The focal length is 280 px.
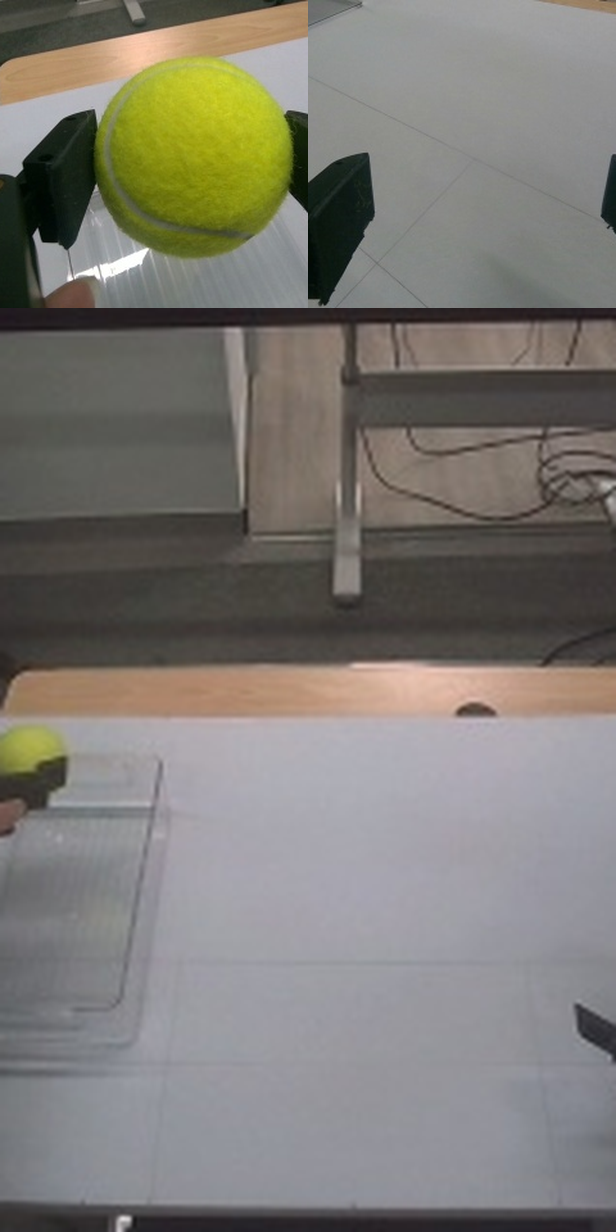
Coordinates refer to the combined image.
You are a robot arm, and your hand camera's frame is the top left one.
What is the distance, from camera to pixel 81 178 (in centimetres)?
9.3

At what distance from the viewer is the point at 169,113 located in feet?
0.276

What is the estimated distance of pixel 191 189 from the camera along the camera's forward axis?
0.082 metres

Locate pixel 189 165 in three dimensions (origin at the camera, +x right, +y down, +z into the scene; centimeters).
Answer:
(1.0, 0.3, 8.1)

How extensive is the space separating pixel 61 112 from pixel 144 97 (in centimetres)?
23.8

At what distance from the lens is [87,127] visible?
3.97 inches

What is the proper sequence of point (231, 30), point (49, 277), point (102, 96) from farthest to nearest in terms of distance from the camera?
1. point (231, 30)
2. point (102, 96)
3. point (49, 277)

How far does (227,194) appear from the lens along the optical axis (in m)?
0.082

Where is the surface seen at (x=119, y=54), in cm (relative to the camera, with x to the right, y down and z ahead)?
(-4.5, -13.3, 37.5)

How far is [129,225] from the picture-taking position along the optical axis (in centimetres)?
9.4

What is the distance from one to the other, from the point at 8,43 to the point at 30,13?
0.245 metres

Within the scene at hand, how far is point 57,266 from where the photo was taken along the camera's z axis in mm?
207

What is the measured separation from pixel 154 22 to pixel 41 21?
0.596 m

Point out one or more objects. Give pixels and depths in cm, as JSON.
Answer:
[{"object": "tennis ball", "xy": [194, 155], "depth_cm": 8.1}, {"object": "ribbed tray", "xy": [208, 276], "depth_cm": 20.3}]

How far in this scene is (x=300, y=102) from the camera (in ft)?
0.955

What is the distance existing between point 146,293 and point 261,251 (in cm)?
9.2

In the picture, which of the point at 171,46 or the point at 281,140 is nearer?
the point at 281,140

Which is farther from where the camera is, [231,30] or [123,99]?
[231,30]
